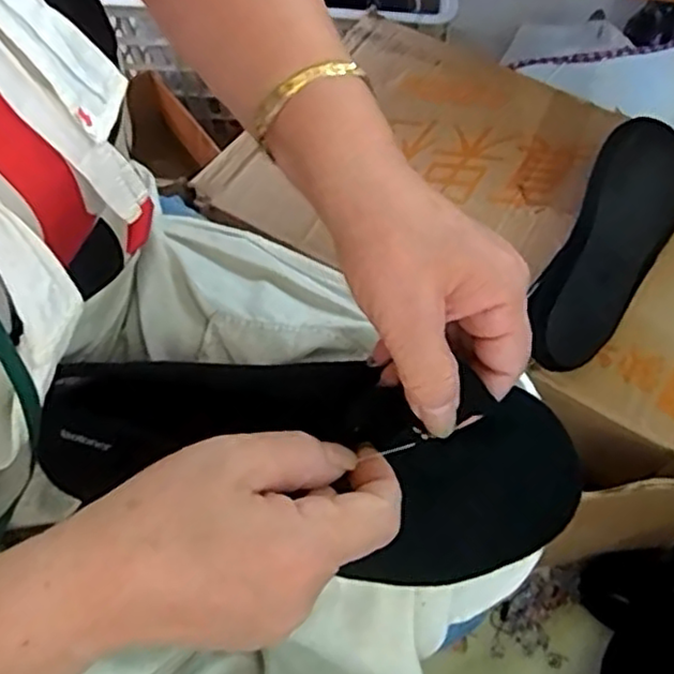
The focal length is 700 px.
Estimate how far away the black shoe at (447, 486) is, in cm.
32.2
